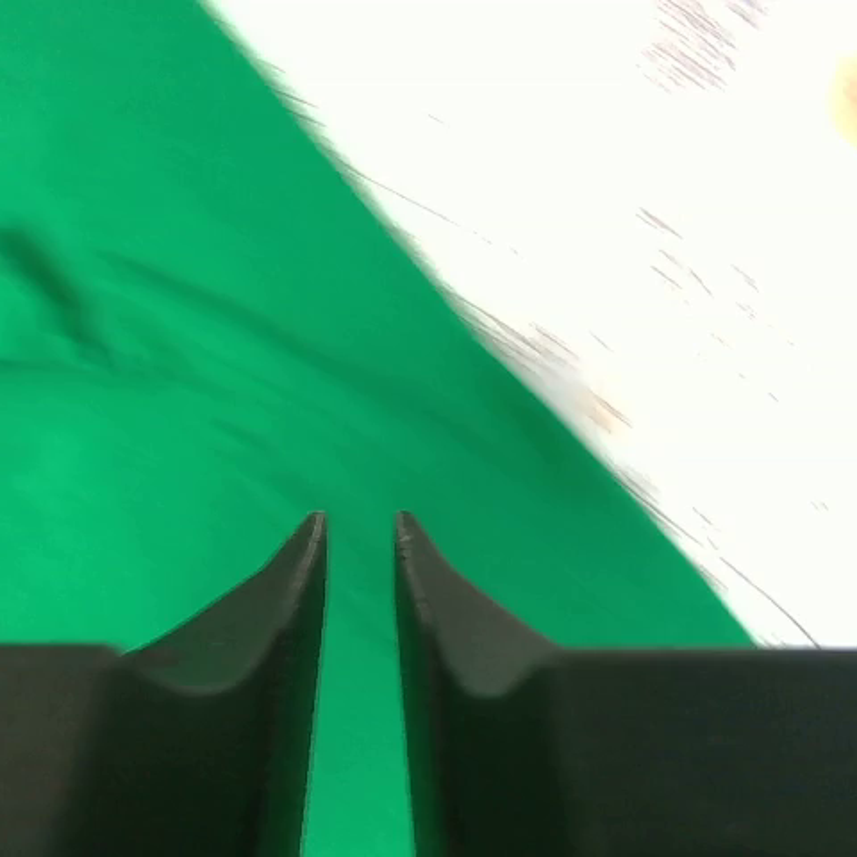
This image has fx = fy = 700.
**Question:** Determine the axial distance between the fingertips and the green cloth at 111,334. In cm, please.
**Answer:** 13.7 centimetres

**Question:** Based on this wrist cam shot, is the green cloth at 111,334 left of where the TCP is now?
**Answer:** Yes

